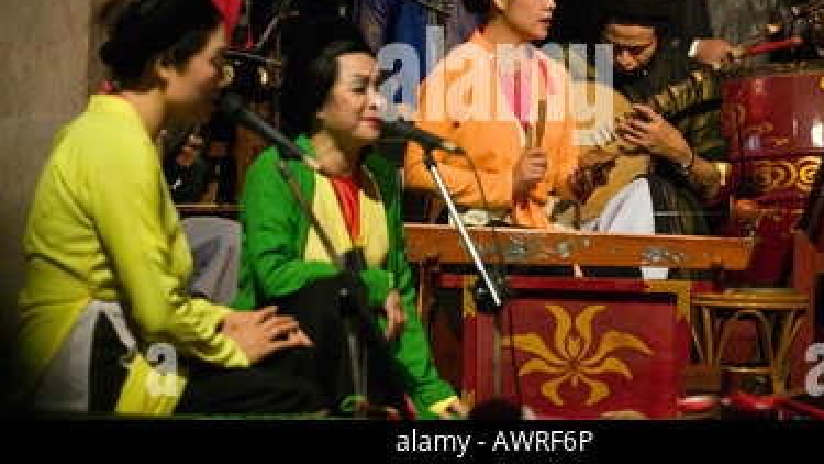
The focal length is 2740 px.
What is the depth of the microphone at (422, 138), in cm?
743.4
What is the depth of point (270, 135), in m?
6.805
